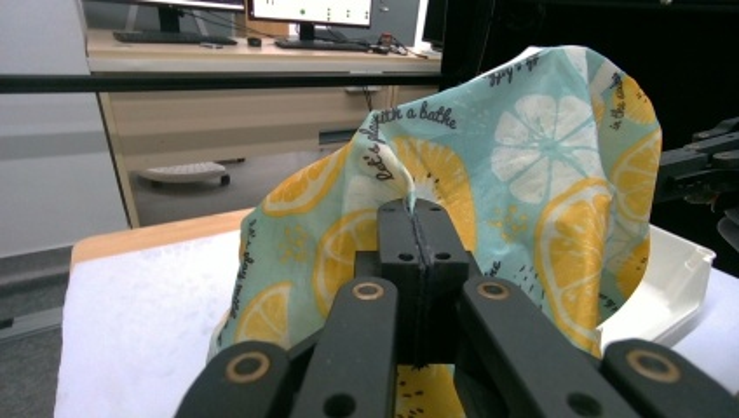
- Between pixel [485, 213] and pixel [379, 56], which is at greater depth?
- pixel [379, 56]
- Say the depth of the cloth at [523, 175].
- 5.5 inches
- Between pixel [164, 375] and pixel [522, 128], which is further from where the shot was taken?
- pixel [164, 375]
- Now find how far the cloth at [523, 175] is from pixel [210, 267].
- 16.9 inches
- Not the pixel distance, the real one: how far is pixel [379, 56] from pixel [485, 213]?
- 67.0 inches
- depth of pixel [210, 267]
- 18.6 inches
- Could you estimate how far pixel [420, 291] is from the camera?
- 3.2 inches
